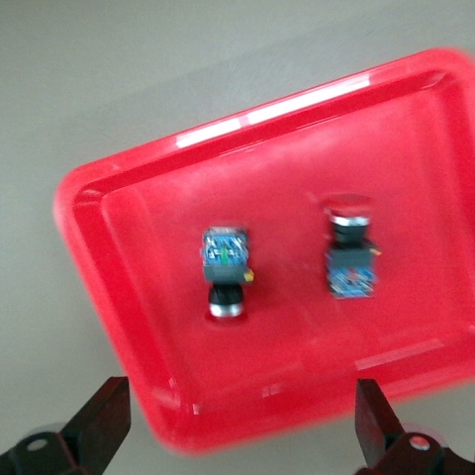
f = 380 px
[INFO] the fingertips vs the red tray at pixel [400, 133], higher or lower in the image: Lower
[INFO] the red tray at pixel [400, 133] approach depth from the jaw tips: 153 mm
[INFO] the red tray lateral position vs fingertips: Right by 115 mm
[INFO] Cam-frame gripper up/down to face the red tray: Up
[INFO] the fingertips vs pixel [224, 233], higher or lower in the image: Lower
